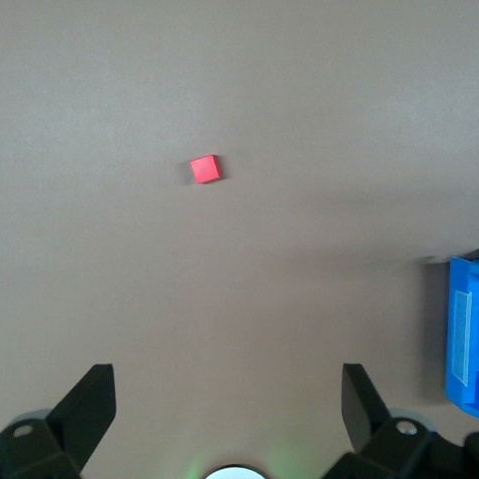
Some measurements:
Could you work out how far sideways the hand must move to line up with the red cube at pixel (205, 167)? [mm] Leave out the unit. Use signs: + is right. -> -61
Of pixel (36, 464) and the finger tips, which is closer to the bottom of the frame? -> pixel (36, 464)
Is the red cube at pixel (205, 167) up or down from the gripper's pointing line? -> up
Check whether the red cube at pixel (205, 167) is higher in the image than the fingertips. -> yes
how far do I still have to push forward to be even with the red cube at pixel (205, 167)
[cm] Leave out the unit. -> 41
